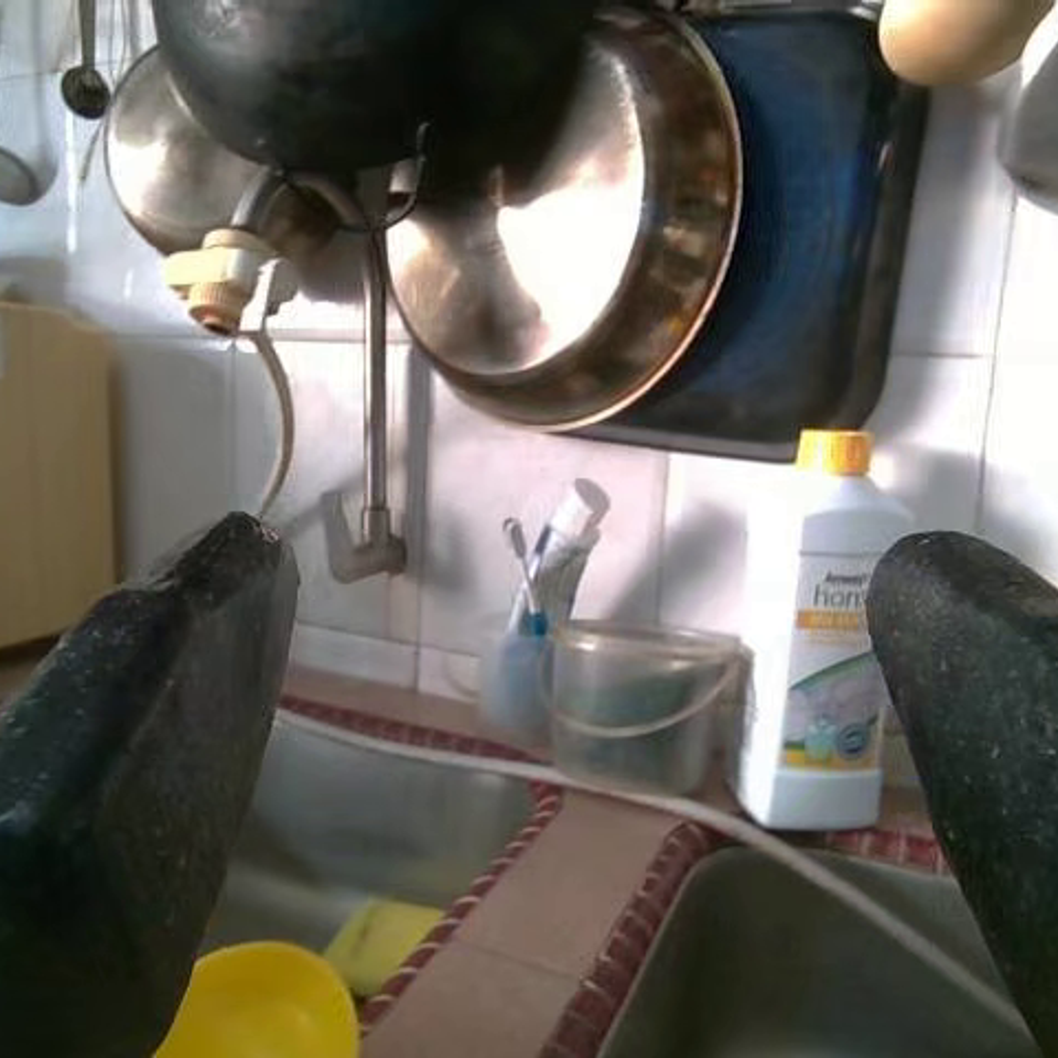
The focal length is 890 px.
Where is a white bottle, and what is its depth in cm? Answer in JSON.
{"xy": [805, 772], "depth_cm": 48.8}
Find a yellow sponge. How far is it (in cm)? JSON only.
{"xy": [384, 931], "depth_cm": 58.8}
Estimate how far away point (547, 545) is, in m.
0.56
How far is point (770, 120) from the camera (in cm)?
49.3
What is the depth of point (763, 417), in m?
0.53
